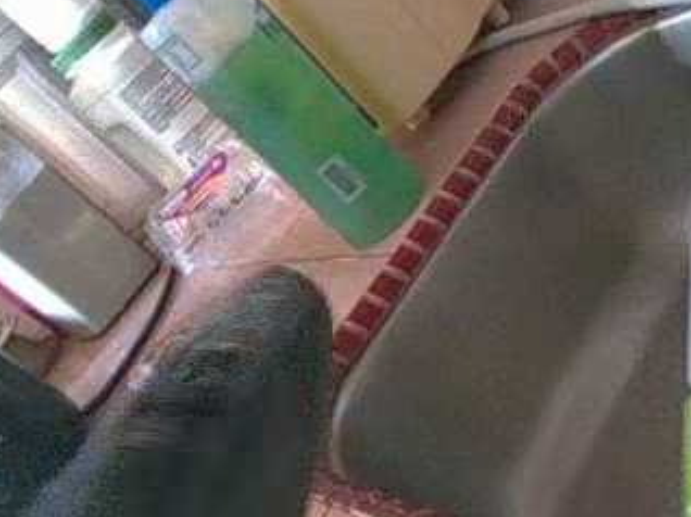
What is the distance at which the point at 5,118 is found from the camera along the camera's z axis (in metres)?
1.031

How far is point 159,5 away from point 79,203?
0.413 metres

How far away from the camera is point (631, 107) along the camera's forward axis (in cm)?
52.1

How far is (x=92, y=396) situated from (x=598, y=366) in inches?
16.40

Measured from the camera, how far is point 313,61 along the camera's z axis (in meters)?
0.508

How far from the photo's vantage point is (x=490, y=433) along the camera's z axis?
1.612ft

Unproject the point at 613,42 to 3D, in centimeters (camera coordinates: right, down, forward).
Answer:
(16.2, -13.1, 51.0)

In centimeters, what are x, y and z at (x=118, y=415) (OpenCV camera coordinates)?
(-1.7, 1.2, 7.0)

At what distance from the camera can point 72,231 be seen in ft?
2.803

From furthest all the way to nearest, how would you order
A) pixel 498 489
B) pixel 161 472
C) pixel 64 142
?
pixel 64 142 > pixel 498 489 > pixel 161 472

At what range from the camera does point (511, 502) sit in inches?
19.22

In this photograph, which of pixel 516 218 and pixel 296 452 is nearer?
pixel 296 452

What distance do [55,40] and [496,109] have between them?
18.45 inches

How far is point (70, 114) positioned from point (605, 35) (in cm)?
68.2

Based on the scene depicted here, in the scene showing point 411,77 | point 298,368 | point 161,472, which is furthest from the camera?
point 411,77

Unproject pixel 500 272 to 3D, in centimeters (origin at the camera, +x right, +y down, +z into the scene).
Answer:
(9.3, 0.8, 50.8)

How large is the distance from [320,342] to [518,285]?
1.418 ft

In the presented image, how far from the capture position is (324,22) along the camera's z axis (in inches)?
21.49

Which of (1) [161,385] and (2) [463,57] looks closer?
(1) [161,385]

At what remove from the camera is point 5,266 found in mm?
835

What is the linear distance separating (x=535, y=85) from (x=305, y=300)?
0.474 metres

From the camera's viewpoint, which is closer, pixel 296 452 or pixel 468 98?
pixel 296 452

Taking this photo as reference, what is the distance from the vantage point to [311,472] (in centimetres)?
8.9
